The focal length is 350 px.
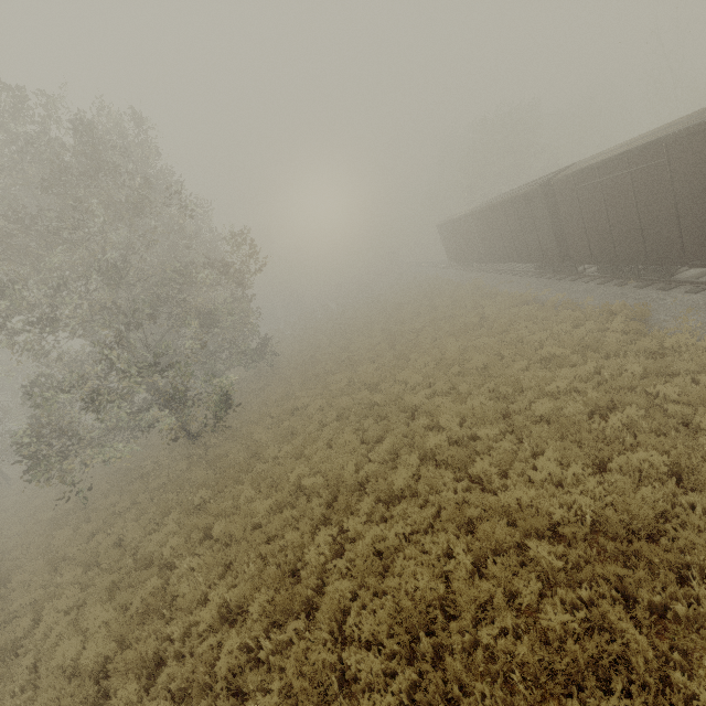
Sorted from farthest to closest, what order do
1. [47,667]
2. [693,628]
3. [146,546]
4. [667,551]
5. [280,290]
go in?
[280,290]
[146,546]
[47,667]
[667,551]
[693,628]

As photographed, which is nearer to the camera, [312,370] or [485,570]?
[485,570]

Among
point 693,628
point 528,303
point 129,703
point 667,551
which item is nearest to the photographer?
point 693,628

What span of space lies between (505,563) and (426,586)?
1.38 metres

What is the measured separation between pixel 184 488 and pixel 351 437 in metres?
7.13

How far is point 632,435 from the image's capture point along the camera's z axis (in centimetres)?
759

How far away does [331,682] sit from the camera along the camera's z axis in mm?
5371

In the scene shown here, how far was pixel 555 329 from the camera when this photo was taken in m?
13.1

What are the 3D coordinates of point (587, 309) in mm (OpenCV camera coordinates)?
(9172, -1705, 13812)

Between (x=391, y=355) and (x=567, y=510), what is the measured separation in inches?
517

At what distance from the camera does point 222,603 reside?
7641mm

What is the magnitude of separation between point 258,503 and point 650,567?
9.04 meters

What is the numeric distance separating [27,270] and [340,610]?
15781 mm

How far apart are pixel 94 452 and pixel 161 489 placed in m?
3.84

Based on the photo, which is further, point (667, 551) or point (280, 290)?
point (280, 290)

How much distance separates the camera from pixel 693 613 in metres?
4.45

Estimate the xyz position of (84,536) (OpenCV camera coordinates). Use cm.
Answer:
(-1035, 708, 1360)

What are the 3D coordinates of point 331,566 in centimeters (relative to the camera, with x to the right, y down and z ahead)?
(-44, 437, 722)

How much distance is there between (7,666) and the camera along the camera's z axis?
28.5ft

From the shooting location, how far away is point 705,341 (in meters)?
8.75

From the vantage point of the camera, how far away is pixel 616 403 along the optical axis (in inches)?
319

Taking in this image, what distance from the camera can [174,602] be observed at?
26.4 ft
